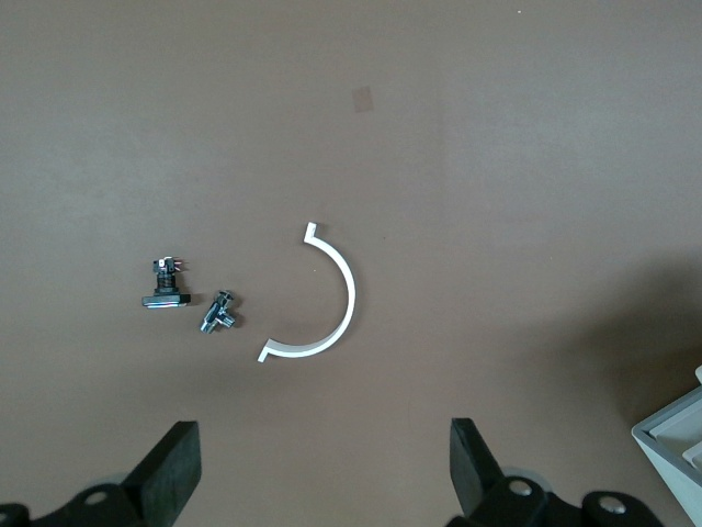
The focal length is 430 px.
The gap from the gripper tips to the white curved strip @ (274, 348) is around 414 mm.
